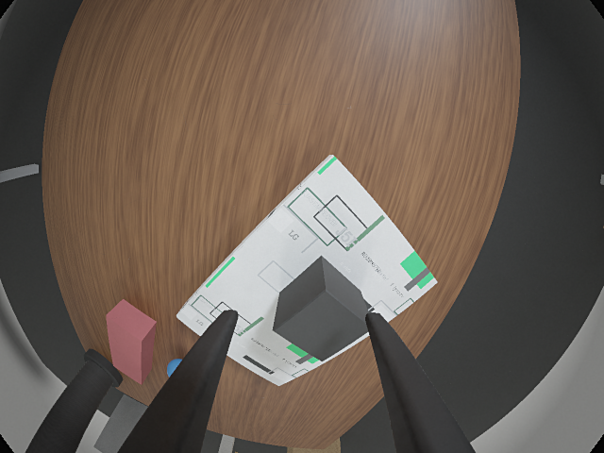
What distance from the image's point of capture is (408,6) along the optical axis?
4.22 inches

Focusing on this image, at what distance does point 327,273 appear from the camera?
0.423 feet

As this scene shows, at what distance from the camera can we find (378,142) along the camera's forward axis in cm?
14.6

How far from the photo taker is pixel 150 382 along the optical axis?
0.832ft

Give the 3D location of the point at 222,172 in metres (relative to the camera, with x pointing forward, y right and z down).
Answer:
(0.155, -0.058, -0.039)

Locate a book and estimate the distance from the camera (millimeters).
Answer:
[289, 249], 148 millimeters

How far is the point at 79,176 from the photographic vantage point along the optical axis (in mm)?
154

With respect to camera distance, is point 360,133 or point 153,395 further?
point 153,395

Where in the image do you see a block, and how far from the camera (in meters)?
(321, 311), 0.113 meters

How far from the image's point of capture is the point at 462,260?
0.172 m

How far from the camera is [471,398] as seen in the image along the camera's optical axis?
1286 mm

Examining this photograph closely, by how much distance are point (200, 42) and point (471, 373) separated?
2094mm

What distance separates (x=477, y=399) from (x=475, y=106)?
8.873 ft

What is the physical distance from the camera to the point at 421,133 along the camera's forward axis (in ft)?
0.466

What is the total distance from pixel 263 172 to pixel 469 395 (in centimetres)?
247.4

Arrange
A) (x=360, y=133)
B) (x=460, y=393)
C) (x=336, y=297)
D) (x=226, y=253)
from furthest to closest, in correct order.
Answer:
(x=460, y=393), (x=226, y=253), (x=360, y=133), (x=336, y=297)

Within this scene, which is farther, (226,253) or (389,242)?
(226,253)

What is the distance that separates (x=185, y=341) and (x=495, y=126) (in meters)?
0.377

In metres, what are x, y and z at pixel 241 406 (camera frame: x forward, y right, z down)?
(0.252, -0.089, 0.262)
